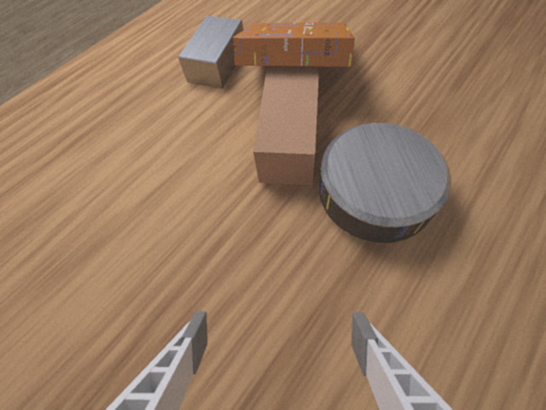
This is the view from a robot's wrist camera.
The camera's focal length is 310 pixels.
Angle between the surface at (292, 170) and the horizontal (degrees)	90
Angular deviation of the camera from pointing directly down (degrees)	29
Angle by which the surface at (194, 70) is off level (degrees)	90
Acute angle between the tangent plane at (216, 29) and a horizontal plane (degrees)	0
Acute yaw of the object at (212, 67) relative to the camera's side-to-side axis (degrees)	72
